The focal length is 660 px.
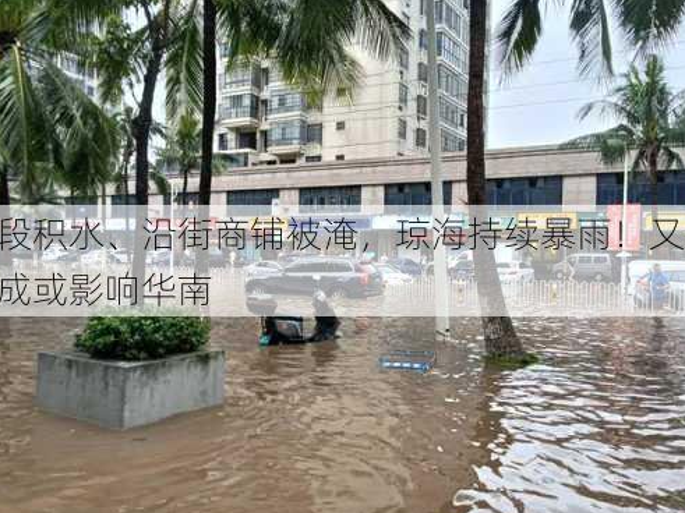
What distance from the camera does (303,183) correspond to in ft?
155

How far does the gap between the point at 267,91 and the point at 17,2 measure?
44.0m

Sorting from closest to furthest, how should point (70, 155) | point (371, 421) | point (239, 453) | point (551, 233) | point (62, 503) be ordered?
point (62, 503) < point (239, 453) < point (371, 421) < point (70, 155) < point (551, 233)

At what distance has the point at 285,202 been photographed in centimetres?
4792

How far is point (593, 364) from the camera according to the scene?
10905mm

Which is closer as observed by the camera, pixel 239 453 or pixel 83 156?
pixel 239 453

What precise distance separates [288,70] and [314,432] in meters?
7.63

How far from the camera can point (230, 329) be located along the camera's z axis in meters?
14.6

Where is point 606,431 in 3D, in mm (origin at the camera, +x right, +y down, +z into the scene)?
(2754, 1828, 6937)

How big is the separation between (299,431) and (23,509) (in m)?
2.73

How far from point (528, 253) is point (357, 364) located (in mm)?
32523

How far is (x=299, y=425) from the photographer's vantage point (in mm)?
6900

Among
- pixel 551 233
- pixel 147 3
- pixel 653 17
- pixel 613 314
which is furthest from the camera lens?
pixel 551 233

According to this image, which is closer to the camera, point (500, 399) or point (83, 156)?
point (500, 399)

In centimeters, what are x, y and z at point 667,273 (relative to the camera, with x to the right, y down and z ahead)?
(987, 53, 2014)

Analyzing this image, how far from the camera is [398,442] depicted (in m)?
6.38

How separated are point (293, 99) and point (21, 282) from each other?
101ft

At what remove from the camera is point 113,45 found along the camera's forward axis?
12638mm

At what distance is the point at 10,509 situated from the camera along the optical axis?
466 centimetres

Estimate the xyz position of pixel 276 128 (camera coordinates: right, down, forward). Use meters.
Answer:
(-5.23, -10.18, 52.61)

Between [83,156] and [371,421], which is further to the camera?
[83,156]

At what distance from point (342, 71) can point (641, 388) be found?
23.8ft

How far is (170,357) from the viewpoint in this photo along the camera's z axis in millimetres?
6988
